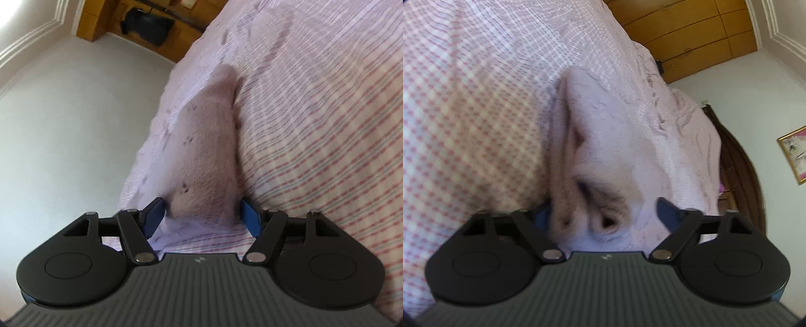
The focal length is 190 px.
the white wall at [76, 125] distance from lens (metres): 1.98
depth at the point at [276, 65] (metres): 0.23
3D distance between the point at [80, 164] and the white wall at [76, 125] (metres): 0.54
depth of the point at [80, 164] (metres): 1.84
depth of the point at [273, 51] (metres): 0.25
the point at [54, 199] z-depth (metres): 1.47
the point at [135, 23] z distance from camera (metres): 2.72
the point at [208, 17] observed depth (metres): 2.33
